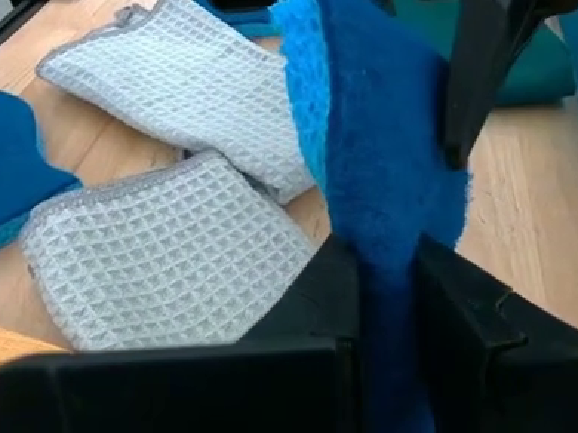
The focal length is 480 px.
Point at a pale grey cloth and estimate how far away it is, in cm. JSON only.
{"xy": [169, 254], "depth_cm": 21.0}
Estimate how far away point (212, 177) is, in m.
0.242
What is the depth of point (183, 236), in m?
0.218
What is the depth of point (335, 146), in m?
0.086
